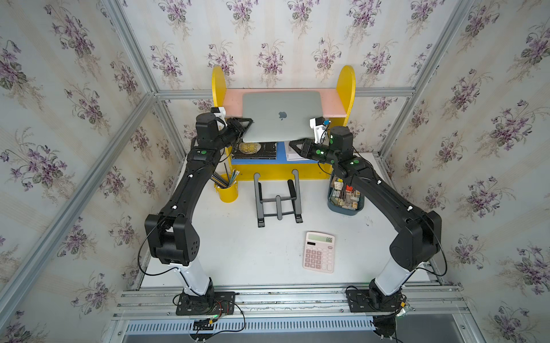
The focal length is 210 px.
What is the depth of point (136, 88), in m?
0.859
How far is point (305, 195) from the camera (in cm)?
104.0
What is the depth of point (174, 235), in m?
0.455
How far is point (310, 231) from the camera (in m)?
0.934
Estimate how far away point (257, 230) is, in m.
0.930
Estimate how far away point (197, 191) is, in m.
0.539
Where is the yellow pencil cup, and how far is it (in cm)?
(229, 194), 100.8 cm
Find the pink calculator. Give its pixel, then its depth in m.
(320, 244), 0.865 m
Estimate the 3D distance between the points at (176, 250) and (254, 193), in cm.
49.0
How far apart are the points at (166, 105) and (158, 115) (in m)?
0.059
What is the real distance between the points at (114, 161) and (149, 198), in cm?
30.8
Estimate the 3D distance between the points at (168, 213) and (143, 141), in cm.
60.3
